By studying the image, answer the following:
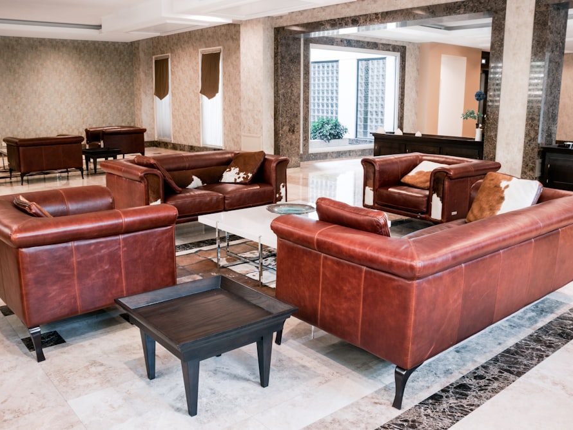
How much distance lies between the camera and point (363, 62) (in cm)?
1382

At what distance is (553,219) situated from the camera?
3.13m

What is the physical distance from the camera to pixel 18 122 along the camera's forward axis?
13.1m

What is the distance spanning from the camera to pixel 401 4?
26.1 feet

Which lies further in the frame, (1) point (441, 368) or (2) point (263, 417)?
(1) point (441, 368)

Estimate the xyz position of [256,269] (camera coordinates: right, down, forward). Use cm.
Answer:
(-24, 45, 440)

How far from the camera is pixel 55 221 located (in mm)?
2876

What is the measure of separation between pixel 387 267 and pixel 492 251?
0.66 metres

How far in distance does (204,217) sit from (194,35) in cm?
901

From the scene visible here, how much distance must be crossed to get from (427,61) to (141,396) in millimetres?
12771

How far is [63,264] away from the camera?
9.57 ft

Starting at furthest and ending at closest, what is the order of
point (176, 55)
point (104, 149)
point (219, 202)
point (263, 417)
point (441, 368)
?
point (176, 55) > point (104, 149) > point (219, 202) > point (441, 368) > point (263, 417)

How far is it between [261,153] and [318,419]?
4.01 meters

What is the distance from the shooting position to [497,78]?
704 cm

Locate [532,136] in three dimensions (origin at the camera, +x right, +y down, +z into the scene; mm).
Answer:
(3155, -1008, 6869)

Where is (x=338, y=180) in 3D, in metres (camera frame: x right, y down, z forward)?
(0.91, -0.61, 9.28)

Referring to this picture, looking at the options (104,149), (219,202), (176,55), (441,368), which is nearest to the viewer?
(441,368)

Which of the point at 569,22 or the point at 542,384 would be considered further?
the point at 569,22

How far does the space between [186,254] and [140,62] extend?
11145 millimetres

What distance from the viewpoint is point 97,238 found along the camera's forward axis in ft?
9.90

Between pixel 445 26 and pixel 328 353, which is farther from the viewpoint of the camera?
pixel 445 26

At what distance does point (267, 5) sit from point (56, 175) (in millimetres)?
4953

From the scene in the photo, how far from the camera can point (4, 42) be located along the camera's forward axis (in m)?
12.7
